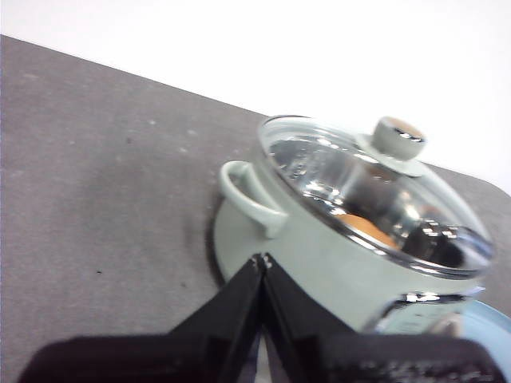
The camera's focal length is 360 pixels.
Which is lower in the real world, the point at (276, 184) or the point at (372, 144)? The point at (276, 184).
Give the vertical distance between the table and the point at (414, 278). 0.125 m.
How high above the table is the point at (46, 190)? 0.000 m.
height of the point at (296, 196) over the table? 0.135 m.
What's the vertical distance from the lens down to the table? 0.254 m.
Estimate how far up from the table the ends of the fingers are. 0.169 m.
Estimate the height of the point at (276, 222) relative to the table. 0.113 m.
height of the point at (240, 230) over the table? 0.074 m.
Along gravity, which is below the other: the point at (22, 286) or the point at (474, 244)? The point at (22, 286).
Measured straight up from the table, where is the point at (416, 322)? 0.095 m.
